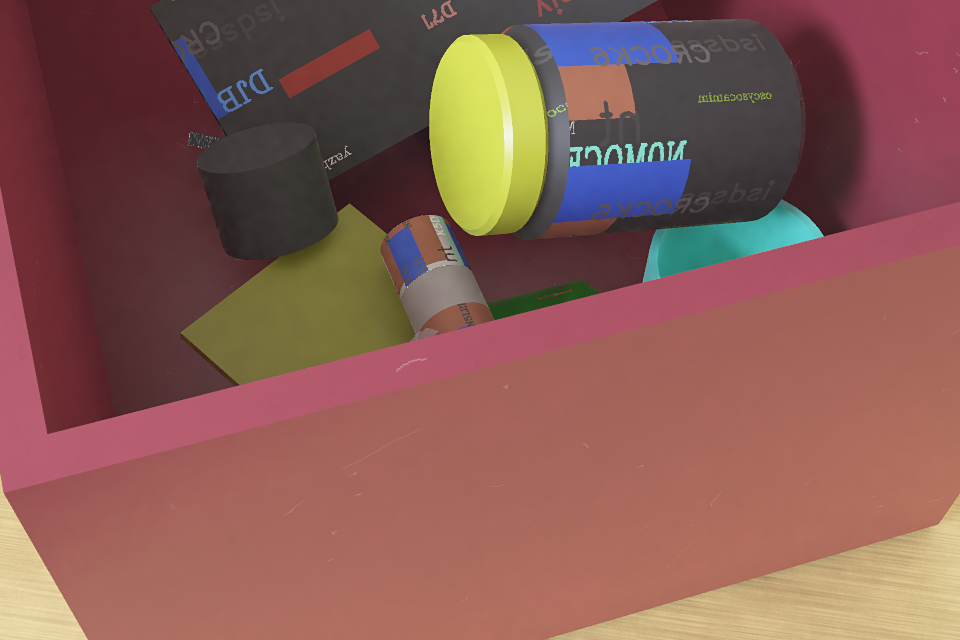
[request] Depth reading at the cylinder at pixel 268,190?
[reply] about 53.3 cm
[request] which one closer to camera, the surface at 80,241 or the jar at pixel 614,127?
[reply] the jar at pixel 614,127
[request] What's the distance from my viewpoint to the battery at pixel 433,276?
[reply] about 52.3 cm
[request] How far away does the surface at 154,136 sit from the point where this was shot?
[reply] about 67.7 cm
[request] So how far away from us is the surface at 367,633 in this picture?
[reply] about 50.9 cm
[request] With the surface at 310,205 as zero, what's the depth of the surface at 403,214?
[reply] about 11.7 cm
[request] Quick one: depth of the surface at 520,245?
[reply] about 65.4 cm
